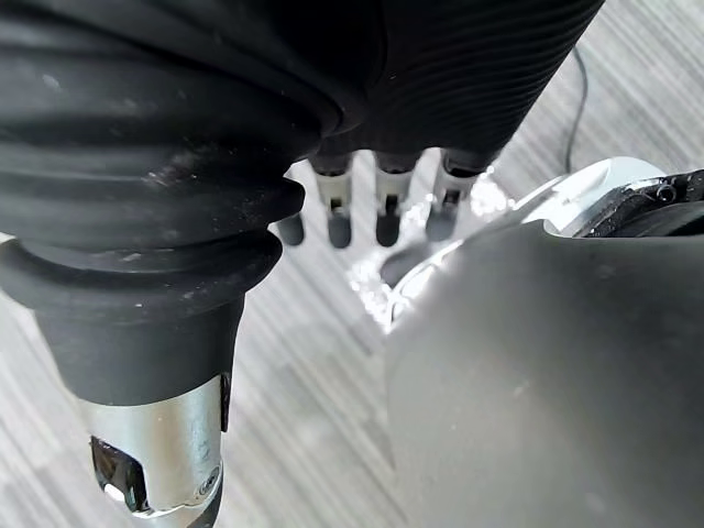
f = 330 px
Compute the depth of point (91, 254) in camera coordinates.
5.2 cm.
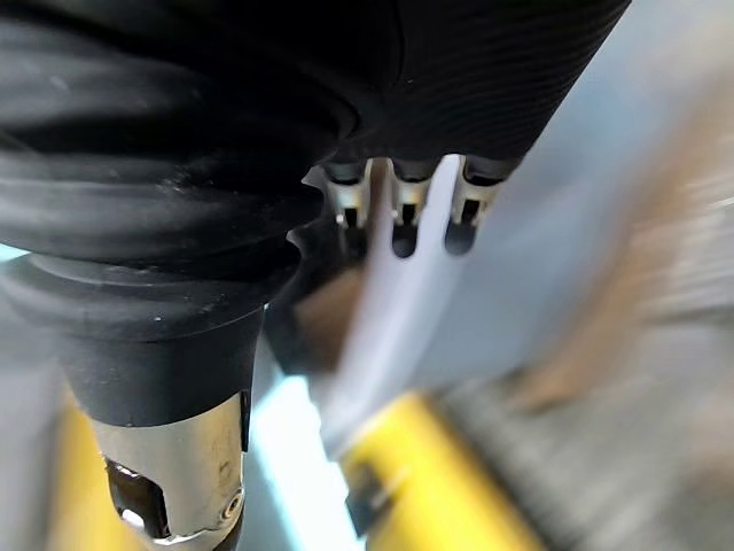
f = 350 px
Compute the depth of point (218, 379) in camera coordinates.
6.7 cm.
